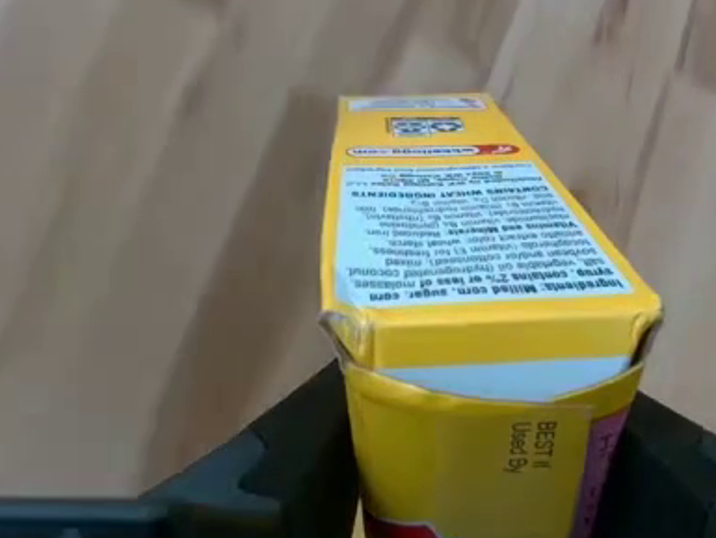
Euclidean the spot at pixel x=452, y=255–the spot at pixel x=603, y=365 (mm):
23
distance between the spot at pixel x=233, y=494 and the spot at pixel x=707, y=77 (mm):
350
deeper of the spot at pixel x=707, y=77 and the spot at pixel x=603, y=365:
spot at pixel x=707, y=77
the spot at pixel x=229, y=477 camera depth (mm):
63
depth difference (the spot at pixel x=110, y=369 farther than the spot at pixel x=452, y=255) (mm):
192
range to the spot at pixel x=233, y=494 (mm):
60
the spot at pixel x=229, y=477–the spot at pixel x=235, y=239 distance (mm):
224
